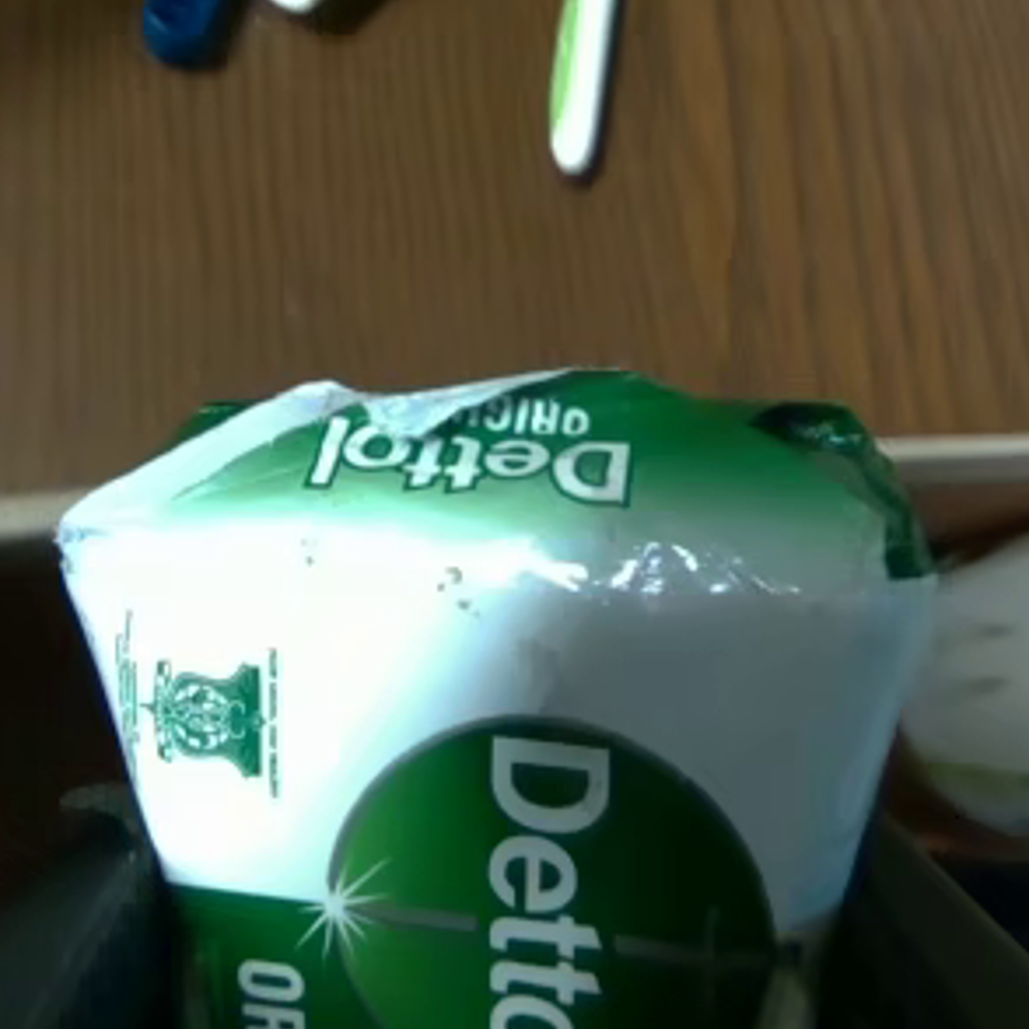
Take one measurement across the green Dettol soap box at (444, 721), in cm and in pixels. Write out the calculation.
Actual span ≈ 4.8 cm
Edge pixels: (118, 724), (895, 717)
Span in pixels = √((895 - 118)² + (724 - 717)²) = 777 px
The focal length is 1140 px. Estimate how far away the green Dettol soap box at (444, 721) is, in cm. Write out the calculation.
Depth = focal length × actual span / span in pixels = 1140 × 4.8 / 777 = 7.0 cm
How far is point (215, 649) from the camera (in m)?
0.070
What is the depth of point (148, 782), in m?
0.073
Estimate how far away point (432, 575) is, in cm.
6.6
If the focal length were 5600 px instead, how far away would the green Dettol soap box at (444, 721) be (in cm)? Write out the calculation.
Depth = focal length × actual span / span in pixels = 5600 × 4.8 / 777 = 34.6 cm
